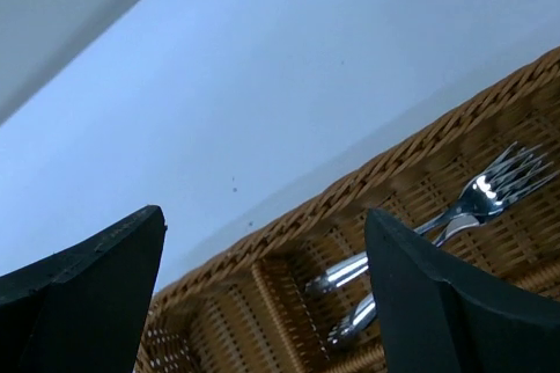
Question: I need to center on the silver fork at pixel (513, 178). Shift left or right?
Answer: right

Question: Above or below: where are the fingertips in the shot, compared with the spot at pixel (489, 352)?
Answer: above

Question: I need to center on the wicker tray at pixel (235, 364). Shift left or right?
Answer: left

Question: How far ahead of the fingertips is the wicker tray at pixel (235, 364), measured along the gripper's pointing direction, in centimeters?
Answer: 2.7

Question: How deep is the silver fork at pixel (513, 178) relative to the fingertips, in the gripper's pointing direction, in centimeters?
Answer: 10.1

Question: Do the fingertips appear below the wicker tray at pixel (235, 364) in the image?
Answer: no

